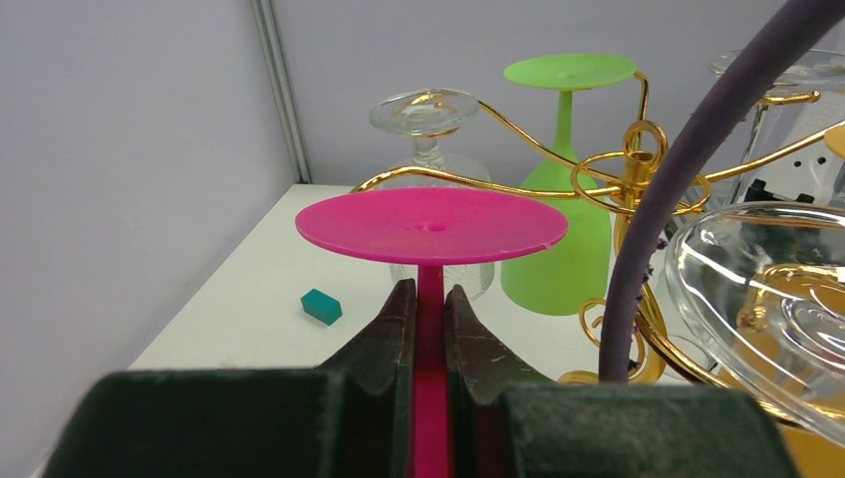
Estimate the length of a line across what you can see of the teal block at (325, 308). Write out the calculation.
Actual span ≈ 5.7 cm
Endpoints: (303, 296), (339, 316)
Span in pixels = √((339 - 303)² + (316 - 296)²) = 41 px
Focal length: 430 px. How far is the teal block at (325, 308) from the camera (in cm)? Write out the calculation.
Distance from the camera = focal length · actual span / span in pixels = 430 · 5.7 / 41 = 59.8 cm
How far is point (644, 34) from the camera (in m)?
0.706
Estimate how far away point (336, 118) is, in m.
0.876
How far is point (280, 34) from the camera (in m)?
0.796
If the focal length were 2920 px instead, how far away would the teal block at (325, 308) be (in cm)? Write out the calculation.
Distance from the camera = focal length · actual span / span in pixels = 2920 · 5.7 / 41 = 406.0 cm
